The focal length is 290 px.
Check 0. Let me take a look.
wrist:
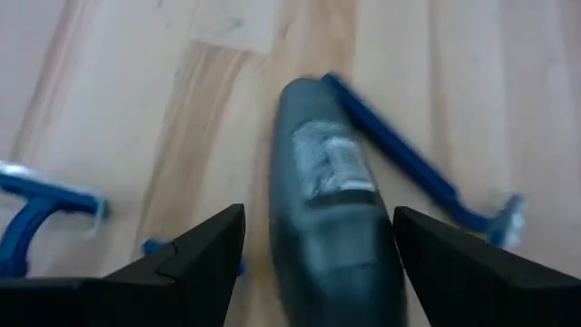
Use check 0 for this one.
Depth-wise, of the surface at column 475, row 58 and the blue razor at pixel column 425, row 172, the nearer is the blue razor at pixel column 425, row 172.
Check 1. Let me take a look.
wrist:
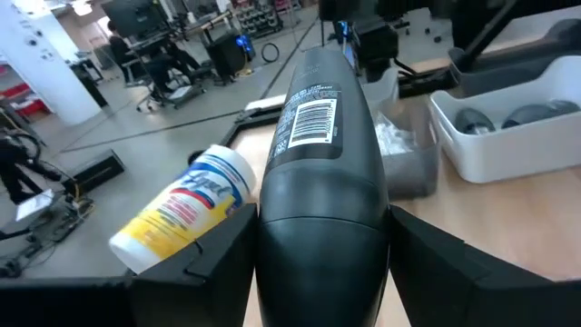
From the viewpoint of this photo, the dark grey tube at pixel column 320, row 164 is 9.2 cm away.
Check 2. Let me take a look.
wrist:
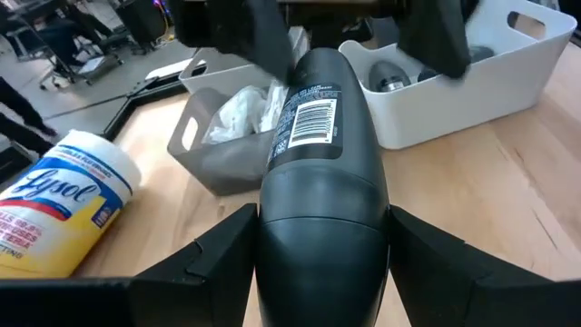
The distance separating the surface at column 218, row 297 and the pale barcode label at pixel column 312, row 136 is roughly 5.6 cm.
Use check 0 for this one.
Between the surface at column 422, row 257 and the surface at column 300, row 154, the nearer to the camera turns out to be the surface at column 422, row 257.
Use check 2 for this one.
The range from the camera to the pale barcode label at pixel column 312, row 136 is 9.9 cm.
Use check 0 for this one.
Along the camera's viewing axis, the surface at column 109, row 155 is 12.8 cm out.
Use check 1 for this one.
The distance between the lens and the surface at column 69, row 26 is 449.4 cm.
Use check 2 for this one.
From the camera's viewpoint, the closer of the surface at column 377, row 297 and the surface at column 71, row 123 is the surface at column 377, row 297.
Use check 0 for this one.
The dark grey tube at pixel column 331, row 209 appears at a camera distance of 9.7 cm.
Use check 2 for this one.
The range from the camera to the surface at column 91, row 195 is 33.0 cm.
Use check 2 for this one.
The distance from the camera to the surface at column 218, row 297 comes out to 6.6 cm.
